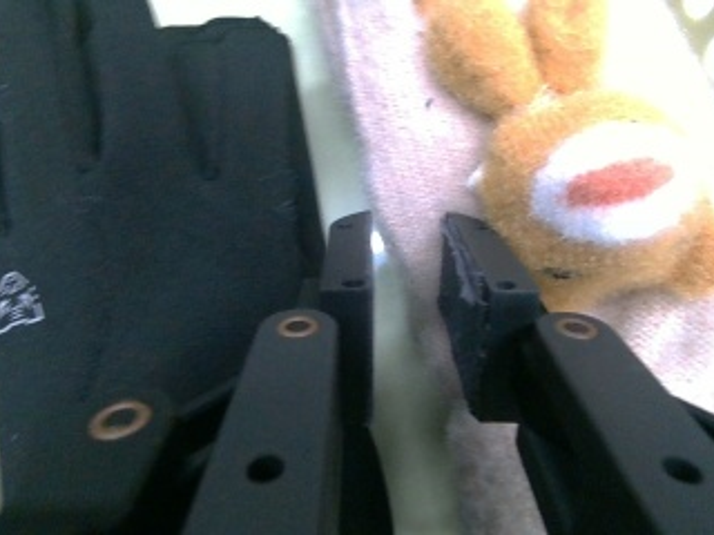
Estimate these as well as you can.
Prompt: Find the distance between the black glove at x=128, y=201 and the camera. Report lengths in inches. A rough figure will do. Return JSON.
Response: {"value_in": 4}

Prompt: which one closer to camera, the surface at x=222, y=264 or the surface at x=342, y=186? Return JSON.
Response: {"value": "surface at x=222, y=264"}

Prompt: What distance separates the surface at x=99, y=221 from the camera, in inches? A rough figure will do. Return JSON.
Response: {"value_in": 4}

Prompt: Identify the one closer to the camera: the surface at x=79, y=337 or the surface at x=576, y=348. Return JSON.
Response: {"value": "surface at x=576, y=348"}

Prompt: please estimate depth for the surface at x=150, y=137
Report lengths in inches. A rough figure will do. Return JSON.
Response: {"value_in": 4}

